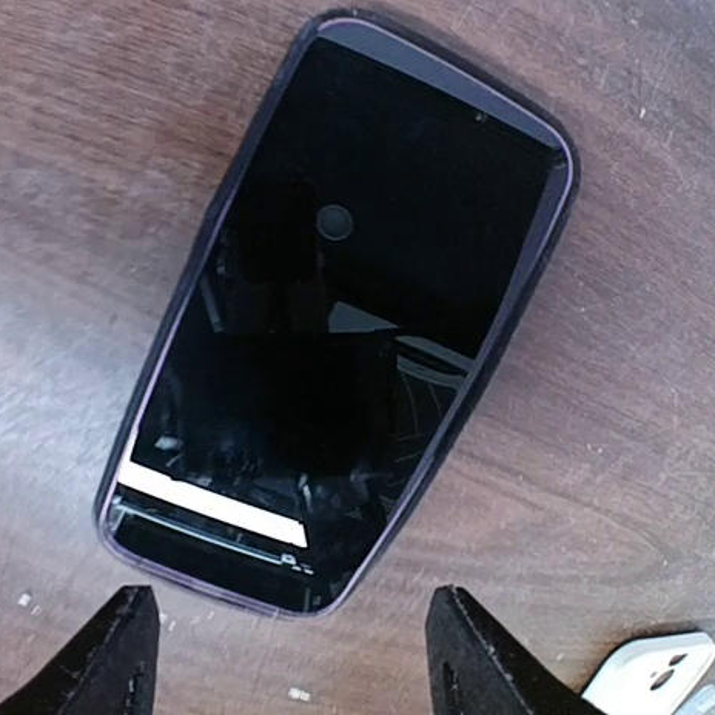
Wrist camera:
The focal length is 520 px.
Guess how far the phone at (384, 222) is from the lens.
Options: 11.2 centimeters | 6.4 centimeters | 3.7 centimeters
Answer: 11.2 centimeters
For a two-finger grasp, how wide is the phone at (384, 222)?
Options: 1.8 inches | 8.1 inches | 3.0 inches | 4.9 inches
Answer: 3.0 inches
